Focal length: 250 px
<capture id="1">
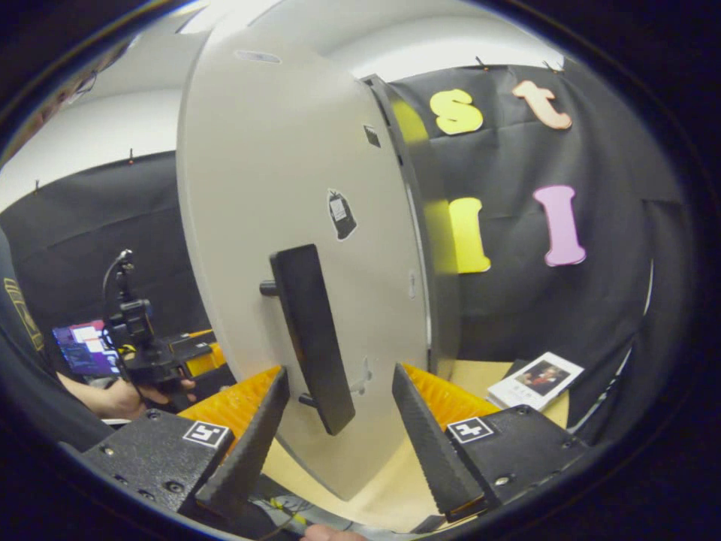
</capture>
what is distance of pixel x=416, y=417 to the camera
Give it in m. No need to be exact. 0.09
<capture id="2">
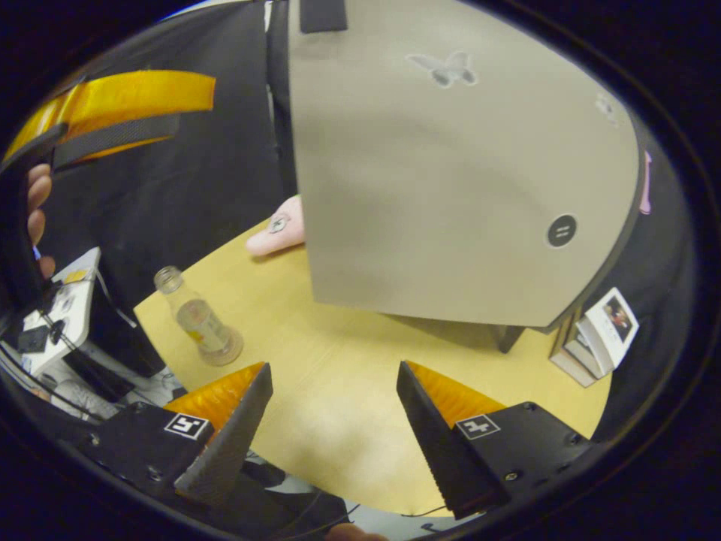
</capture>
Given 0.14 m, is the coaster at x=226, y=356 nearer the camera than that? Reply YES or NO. NO
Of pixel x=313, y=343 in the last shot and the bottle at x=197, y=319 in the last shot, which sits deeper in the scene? pixel x=313, y=343 in the last shot
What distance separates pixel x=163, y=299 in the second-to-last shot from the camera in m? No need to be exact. 0.86
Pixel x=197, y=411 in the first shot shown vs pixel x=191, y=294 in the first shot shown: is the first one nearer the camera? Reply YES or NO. YES
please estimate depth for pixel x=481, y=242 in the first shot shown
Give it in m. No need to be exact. 0.75
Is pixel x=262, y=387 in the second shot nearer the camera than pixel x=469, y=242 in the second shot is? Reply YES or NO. YES
